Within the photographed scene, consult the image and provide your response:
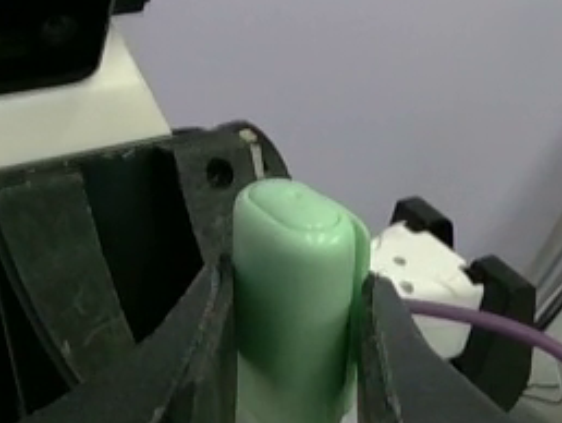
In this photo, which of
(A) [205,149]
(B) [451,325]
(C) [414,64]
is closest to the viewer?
(A) [205,149]

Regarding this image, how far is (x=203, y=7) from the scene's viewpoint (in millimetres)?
707

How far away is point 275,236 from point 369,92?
0.645 metres

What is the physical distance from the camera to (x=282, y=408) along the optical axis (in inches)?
5.69

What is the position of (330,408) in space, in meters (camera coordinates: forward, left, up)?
(0.146, -0.009, -0.033)

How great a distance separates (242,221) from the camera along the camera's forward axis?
13.5 cm

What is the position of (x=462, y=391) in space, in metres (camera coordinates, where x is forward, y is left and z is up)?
(0.092, -0.020, -0.020)

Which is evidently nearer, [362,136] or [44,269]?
[44,269]

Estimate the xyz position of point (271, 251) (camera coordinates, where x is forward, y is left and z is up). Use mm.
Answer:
(131, 1, -6)

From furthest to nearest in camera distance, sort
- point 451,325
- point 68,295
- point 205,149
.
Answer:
point 451,325 > point 205,149 > point 68,295

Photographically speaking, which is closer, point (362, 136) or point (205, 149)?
point (205, 149)

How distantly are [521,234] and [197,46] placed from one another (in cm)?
37.3

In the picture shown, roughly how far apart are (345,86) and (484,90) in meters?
0.135

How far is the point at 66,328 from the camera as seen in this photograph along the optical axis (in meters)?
0.181

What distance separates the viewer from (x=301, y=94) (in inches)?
29.49

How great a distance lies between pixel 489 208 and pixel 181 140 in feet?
2.159

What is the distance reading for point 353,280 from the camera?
13.7 cm

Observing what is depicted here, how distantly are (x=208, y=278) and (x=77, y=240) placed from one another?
6.0 centimetres

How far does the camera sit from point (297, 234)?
12.9 centimetres

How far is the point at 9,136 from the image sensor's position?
20.9cm

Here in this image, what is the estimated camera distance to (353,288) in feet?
0.451

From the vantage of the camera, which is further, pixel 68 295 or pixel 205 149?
pixel 205 149

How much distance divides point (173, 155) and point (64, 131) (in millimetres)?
31
